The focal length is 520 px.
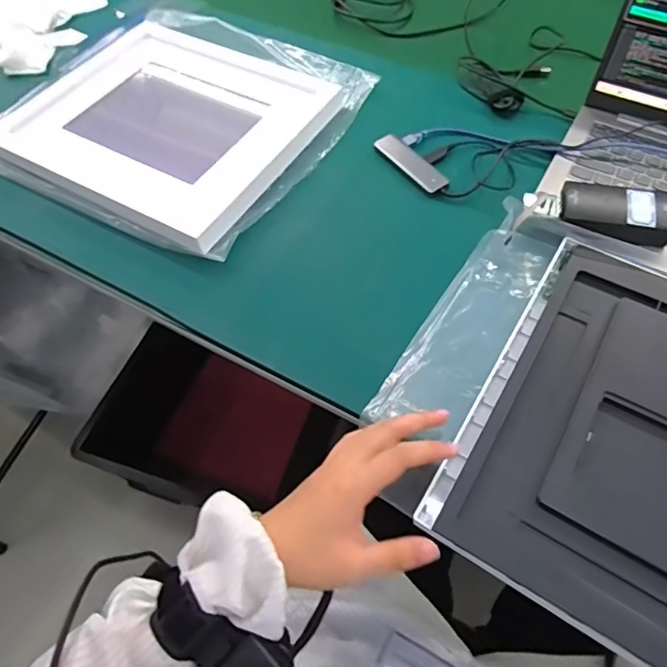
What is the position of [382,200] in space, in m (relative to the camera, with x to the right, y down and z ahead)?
(0.055, -0.143, 0.543)

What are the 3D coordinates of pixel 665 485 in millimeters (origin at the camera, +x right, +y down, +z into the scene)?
(245, 111, 364)

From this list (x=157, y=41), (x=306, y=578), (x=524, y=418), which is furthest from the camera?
(x=157, y=41)

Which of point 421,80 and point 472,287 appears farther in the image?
point 421,80

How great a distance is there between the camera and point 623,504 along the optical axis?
0.363 m

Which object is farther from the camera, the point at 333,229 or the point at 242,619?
the point at 333,229

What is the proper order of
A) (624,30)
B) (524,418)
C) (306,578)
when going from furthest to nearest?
1. (624,30)
2. (524,418)
3. (306,578)

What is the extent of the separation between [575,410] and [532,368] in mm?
49

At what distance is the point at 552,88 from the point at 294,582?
67.4 cm

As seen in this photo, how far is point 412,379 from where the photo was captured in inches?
17.41

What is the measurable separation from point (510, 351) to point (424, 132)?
0.995 ft

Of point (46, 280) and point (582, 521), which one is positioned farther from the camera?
point (46, 280)

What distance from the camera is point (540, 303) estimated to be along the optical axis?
45.1cm

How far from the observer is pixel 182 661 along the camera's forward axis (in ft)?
1.173

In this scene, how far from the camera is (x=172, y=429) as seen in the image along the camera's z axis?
4.379 ft

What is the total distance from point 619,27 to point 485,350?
415 mm

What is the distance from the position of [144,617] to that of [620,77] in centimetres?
69.1

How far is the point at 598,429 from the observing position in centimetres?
38.5

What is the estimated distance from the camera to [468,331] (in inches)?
18.13

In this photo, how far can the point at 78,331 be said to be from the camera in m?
1.252

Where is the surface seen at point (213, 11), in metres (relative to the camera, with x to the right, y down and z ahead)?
(-0.174, -0.482, 0.767)

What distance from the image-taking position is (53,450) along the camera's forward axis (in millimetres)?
1319

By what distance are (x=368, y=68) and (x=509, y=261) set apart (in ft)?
1.164
